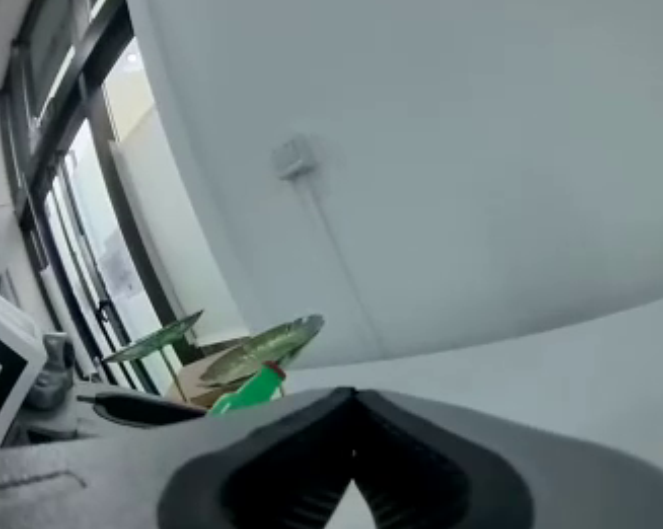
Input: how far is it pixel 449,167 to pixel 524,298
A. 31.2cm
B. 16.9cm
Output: A
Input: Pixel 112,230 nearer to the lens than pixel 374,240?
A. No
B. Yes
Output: A
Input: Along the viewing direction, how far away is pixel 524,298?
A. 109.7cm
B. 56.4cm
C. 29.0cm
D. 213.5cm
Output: B
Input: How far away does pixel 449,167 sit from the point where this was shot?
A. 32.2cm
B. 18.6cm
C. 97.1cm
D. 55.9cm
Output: D
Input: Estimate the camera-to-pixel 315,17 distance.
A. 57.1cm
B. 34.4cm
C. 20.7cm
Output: A
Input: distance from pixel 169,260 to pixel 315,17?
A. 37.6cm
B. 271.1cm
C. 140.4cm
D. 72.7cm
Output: C
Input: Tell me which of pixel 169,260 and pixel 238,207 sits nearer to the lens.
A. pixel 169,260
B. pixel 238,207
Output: B
